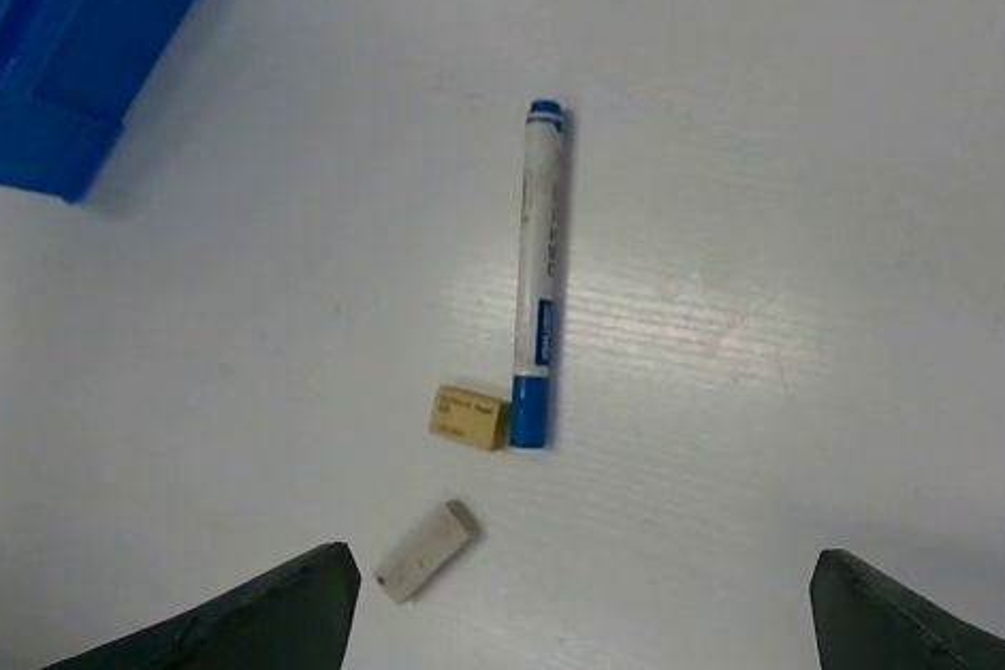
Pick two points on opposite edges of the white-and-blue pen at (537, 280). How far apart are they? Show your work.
Physical span ≈ 14.2 cm
Opposite edges: (528, 446), (547, 101)
Span in pixels = sqrt((547 - 528)^2 + (446 - 101)^2) = 346 px
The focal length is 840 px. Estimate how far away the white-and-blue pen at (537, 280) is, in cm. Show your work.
Depth = focal length * physical span / span in pixels = 840 * 14.2 / 346 = 34.5 cm
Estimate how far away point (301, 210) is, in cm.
40.2
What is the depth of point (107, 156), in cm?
44.3
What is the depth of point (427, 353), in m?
0.382
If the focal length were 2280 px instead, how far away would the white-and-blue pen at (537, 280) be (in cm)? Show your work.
Depth = focal length * physical span / span in pixels = 2280 * 14.2 / 346 = 93.6 cm
